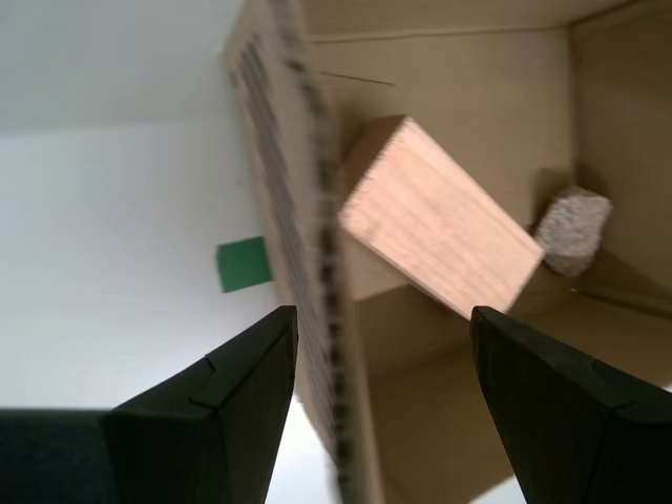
Is it false or true that the rock at column 570, row 228 lies on the side of the wooden block at column 416, row 209 opposite the left? true
Approaching the wooden block at column 416, row 209 to sweep it over to the rock at column 570, row 228: come at it from the right or left, in camera terms? left
